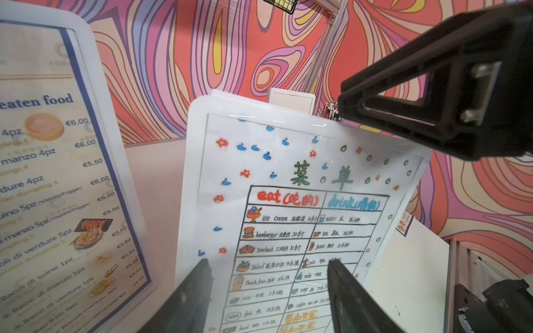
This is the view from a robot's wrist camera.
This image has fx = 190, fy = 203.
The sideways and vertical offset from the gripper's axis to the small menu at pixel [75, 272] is 182 millimetres left and 77 millimetres down.
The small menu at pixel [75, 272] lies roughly 204 millimetres from the fingertips.
